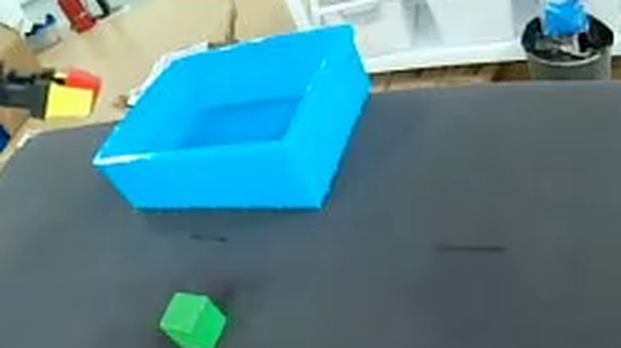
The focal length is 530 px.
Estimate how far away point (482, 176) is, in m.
0.376
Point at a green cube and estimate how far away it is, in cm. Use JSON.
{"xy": [191, 321], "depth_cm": 34.9}
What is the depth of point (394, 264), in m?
0.354
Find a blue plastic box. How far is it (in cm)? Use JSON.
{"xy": [241, 128], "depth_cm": 53.7}
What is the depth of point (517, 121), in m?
0.401
